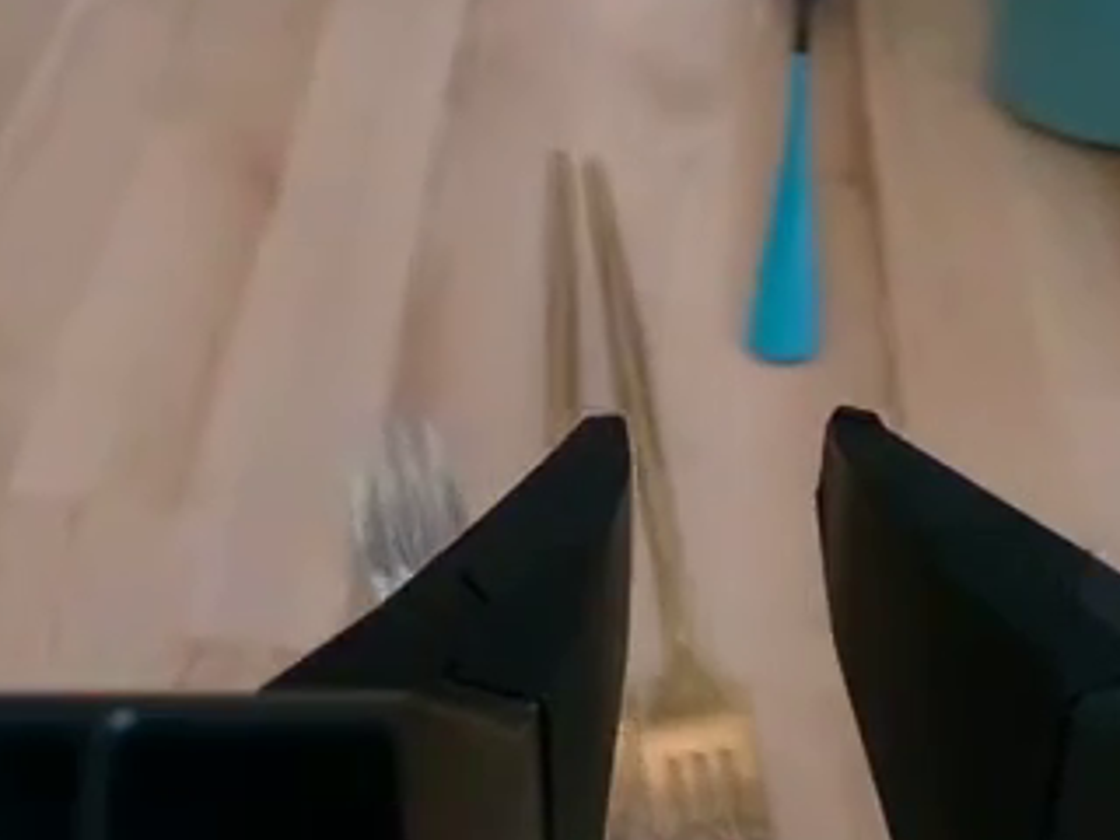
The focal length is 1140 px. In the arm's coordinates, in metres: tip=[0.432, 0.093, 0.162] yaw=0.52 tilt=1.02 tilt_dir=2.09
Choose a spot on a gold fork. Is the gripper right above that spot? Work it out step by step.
Gold fork: pixel (694, 722)
Going straight down, the gripper lands at: (674, 835)
Offset right in the picture ≈ 0.005 m
Offset up in the picture ≈ 0.023 m
Picture right, in the arm's axes = (cos(yaw), sin(yaw)) = (cos(0.52), sin(0.52)) = (0.868, 0.497)
Picture up, in the arm's axes = (-sin(yaw), cos(yaw)) = (-0.497, 0.868)
Move = offset right · picture right + offset up · picture up = 0.005 · (0.868, 0.497) + 0.023 · (-0.497, 0.868) = (-0.007, 0.022) m
Goal = tip + move = (0.432, 0.093) + (-0.007, 0.022) = (0.425, 0.115) m
Distance to move = √((-0.007)² + 0.022²) = 0.023 m
Lined up (within 0.02 m)? 0.023 ≥ 0.02, so no
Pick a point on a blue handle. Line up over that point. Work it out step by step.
Blue handle: pixel (789, 285)
Going straight down, the gripper lands at: (674, 835)
Offset right in the picture ≈ 0.035 m
Offset up in the picture ≈ 0.144 m
Picture right, in the arm's axes = (cos(yaw), sin(yaw)) = (cos(0.52), sin(0.52)) = (0.868, 0.497)
Picture up, in the arm's axes = (-sin(yaw), cos(yaw)) = (-0.497, 0.868)
Move = offset right · picture right + offset up · picture up = 0.035 · (0.868, 0.497) + 0.144 · (-0.497, 0.868) = (-0.041, 0.142) m
Goal = tip + move = (0.432, 0.093) + (-0.041, 0.142) = (0.391, 0.235) m
Distance to move = √((-0.041)² + 0.142²) = 0.148 m
Lined up before moving (within 0.02 m)? 0.148 ≥ 0.02, so no
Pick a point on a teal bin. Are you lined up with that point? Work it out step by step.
Teal bin: pixel (1114, 75)
Going straight down, the gripper lands at: (674, 835)
Offset right in the picture ≈ 0.128 m
Offset up in the picture ≈ 0.192 m
Picture right, in the arm's axes = (cos(yaw), sin(yaw)) = (cos(0.52), sin(0.52)) = (0.868, 0.497)
Picture up, in the arm's axes = (-sin(yaw), cos(yaw)) = (-0.497, 0.868)
Move = offset right · picture right + offset up · picture up = 0.128 · (0.868, 0.497) + 0.192 · (-0.497, 0.868) = (0.016, 0.230) m
Goal = tip + move = (0.432, 0.093) + (0.016, 0.230) = (0.448, 0.323) m
Distance to move = √(0.016² + 0.230²) = 0.231 m
Lined up (within 0.02 m)? 0.231 ≥ 0.02, so no
